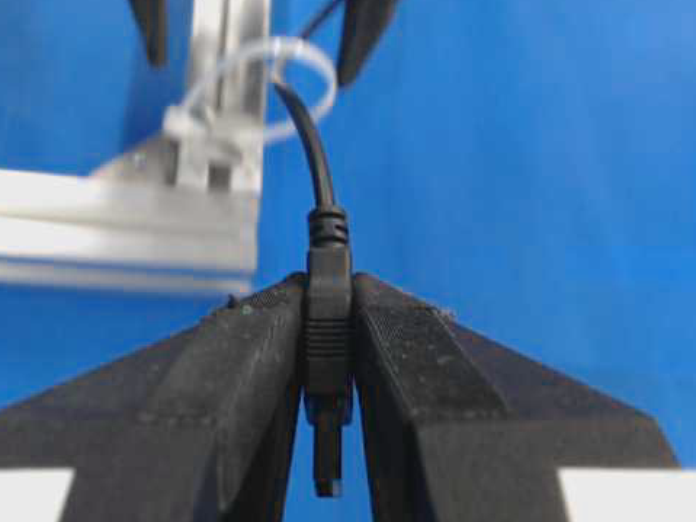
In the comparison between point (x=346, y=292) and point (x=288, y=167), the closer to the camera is point (x=346, y=292).
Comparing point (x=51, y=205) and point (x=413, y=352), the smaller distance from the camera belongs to point (x=413, y=352).
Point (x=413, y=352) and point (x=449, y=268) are 26 cm apart.
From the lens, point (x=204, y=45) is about 36 cm away.
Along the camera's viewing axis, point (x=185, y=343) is 10 cm out.
